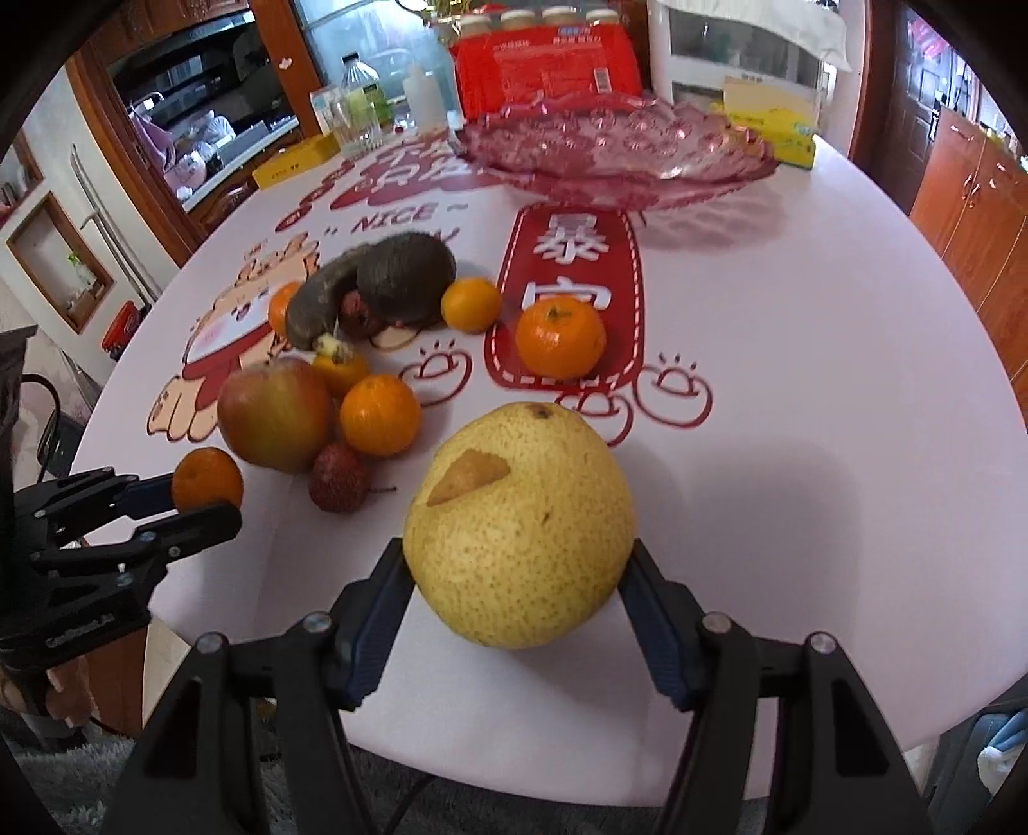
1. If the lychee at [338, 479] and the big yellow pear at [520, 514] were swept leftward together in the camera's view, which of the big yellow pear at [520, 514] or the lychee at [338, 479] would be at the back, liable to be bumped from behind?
the big yellow pear
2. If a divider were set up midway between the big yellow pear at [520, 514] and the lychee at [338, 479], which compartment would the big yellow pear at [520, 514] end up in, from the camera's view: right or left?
right
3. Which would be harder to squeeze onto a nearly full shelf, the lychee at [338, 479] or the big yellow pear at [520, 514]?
the big yellow pear
